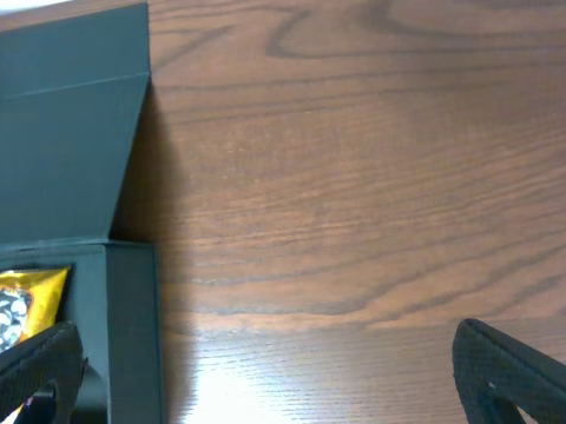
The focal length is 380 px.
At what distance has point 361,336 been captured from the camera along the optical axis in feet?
1.044

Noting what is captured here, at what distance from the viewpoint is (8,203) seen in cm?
29.8

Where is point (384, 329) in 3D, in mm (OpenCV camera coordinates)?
(83, 96, 317)

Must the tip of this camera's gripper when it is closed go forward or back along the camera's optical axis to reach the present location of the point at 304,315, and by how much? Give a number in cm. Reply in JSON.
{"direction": "forward", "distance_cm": 23.0}

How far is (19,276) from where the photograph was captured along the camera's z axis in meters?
0.340

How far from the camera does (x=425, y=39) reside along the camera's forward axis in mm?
339

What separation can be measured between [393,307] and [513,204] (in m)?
0.127

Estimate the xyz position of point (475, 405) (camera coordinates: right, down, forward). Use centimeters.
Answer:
(4.2, 4.2, 8.5)

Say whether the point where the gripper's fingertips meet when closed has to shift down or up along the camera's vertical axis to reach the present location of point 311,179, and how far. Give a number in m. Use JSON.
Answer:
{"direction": "up", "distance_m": 0.063}

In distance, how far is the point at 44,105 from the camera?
0.364 metres

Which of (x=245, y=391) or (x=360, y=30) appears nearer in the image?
(x=245, y=391)

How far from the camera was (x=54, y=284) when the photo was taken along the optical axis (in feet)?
1.089

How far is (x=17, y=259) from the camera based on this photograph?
14.03 inches

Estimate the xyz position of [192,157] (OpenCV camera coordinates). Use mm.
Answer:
(-84, -51, 352)

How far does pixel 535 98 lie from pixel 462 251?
14.0 cm

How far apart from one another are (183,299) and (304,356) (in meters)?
0.116

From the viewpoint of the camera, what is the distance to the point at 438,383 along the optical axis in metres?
0.308

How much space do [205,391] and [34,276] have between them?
18.8 centimetres

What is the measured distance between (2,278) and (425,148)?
1.295ft

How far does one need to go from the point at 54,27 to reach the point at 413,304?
0.442 m

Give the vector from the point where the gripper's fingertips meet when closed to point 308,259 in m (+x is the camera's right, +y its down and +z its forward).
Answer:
(0.027, 0.006, 0.235)

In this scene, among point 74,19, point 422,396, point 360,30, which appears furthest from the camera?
point 74,19

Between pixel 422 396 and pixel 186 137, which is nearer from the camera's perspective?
pixel 422 396

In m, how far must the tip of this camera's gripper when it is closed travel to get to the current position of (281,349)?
0.243

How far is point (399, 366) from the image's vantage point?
31.2 cm

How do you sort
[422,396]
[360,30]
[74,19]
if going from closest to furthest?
[422,396]
[360,30]
[74,19]

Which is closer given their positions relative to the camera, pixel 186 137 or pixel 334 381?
pixel 334 381
